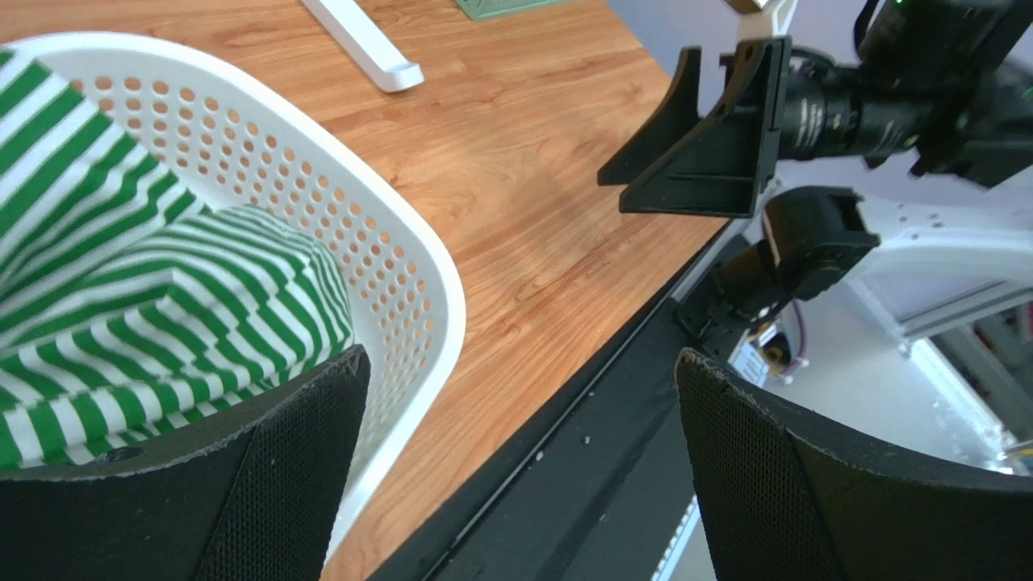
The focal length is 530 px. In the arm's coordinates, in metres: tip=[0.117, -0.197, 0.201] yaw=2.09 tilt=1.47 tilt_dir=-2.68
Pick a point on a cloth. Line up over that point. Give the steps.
Cloth: at (173, 299)
Where the gripper would land: (395, 456)
Offset right in the picture ≈ -0.094 m
Offset up in the picture ≈ 0.026 m
Picture right, in the arm's axes = (cos(yaw), sin(yaw)) = (cos(2.09), sin(2.09)) = (-0.496, 0.868)
Picture up, in the arm's axes = (-sin(yaw), cos(yaw)) = (-0.868, -0.496)
Move = offset right × picture right + offset up × picture up = -0.094 × (-0.496, 0.868) + 0.026 × (-0.868, -0.496) = (0.024, -0.094) m
New position = tip + move = (0.117, -0.197) + (0.024, -0.094) = (0.141, -0.291) m
Length of the move = √(0.024² + (-0.094)²) = 0.097 m
Lined up before moving (within 0.02 m)? 0.097 ≥ 0.02, so no
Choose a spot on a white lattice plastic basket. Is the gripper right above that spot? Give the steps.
White lattice plastic basket: at (248, 152)
Where the gripper would land: (395, 456)
Offset right in the picture ≈ -0.101 m
Offset up in the picture ≈ 0.165 m
Picture right, in the arm's axes = (cos(yaw), sin(yaw)) = (cos(2.09), sin(2.09)) = (-0.496, 0.868)
Picture up, in the arm's axes = (-sin(yaw), cos(yaw)) = (-0.868, -0.496)
Move = offset right × picture right + offset up × picture up = -0.101 × (-0.496, 0.868) + 0.165 × (-0.868, -0.496) = (-0.093, -0.170) m
New position = tip + move = (0.117, -0.197) + (-0.093, -0.170) = (0.024, -0.367) m
Length of the move = √((-0.093)² + (-0.170)²) = 0.194 m
Lined up (within 0.02 m)? 0.194 ≥ 0.02, so no
